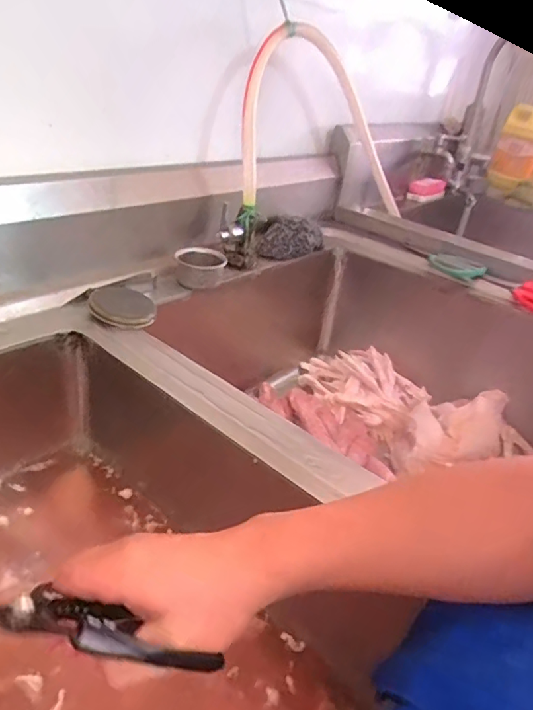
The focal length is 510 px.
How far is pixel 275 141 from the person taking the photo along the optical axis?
1073mm

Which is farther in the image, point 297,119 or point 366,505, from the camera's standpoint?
point 297,119

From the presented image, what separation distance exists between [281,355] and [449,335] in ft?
1.105

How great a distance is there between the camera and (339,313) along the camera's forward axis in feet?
3.465

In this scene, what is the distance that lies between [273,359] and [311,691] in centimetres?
69.7

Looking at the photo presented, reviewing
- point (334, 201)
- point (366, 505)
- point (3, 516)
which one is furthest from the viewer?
point (334, 201)

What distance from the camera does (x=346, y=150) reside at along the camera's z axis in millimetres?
1011

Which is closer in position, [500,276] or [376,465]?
[376,465]

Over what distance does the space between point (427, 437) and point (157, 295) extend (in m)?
0.493

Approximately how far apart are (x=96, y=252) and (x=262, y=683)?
0.611 meters

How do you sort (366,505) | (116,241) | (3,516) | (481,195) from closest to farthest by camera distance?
(366,505)
(3,516)
(116,241)
(481,195)

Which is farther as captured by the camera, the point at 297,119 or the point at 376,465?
the point at 297,119

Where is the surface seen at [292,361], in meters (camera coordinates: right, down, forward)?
(0.056, 0.013, 1.101)

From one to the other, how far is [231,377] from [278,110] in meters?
0.536

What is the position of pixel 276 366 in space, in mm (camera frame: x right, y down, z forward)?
(20, 25, 1092)

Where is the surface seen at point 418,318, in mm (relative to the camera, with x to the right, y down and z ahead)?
(287, -68, 967)

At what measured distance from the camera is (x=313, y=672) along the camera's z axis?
461 millimetres

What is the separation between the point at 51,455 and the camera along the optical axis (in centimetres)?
67.8

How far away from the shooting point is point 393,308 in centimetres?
98.4

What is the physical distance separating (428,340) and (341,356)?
168 millimetres

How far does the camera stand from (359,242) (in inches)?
40.96

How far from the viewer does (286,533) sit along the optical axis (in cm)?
32.1

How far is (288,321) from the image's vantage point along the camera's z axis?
1037 mm
